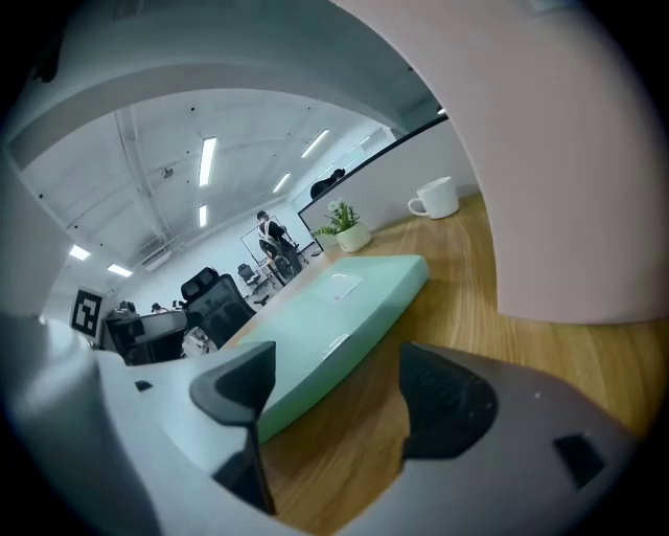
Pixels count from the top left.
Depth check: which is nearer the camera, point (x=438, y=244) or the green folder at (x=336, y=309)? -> green folder at (x=336, y=309)
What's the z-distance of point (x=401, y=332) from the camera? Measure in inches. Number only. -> 6.6
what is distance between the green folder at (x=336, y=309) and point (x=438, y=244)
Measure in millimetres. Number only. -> 238
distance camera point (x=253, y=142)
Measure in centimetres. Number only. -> 294.2
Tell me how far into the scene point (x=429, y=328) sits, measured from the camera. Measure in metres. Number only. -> 0.151
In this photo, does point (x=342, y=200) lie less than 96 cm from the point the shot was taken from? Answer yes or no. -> yes
